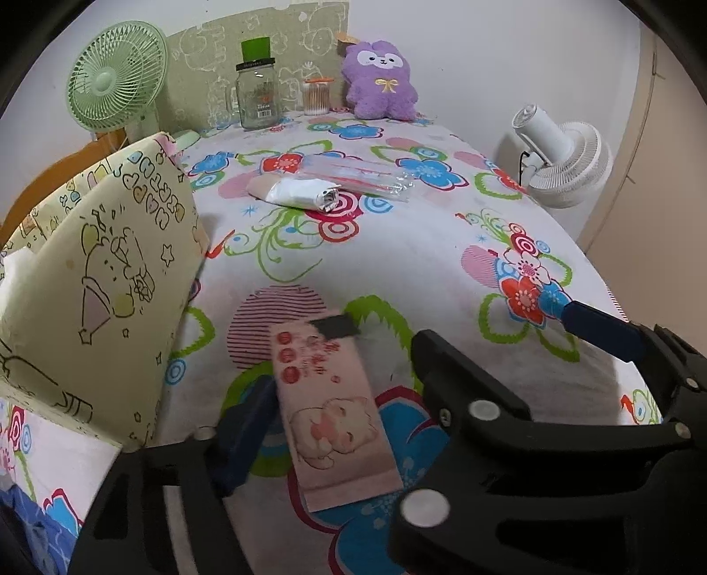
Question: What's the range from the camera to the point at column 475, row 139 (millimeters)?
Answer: 599 mm.

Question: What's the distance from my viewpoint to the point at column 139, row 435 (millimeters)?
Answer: 84 mm.

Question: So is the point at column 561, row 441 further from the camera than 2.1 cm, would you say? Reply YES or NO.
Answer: YES.

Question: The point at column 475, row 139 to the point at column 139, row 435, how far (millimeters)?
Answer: 856 mm.

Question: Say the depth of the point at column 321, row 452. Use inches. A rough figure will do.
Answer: 4 in.

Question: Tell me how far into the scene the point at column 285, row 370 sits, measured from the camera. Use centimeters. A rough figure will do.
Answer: 12 cm.

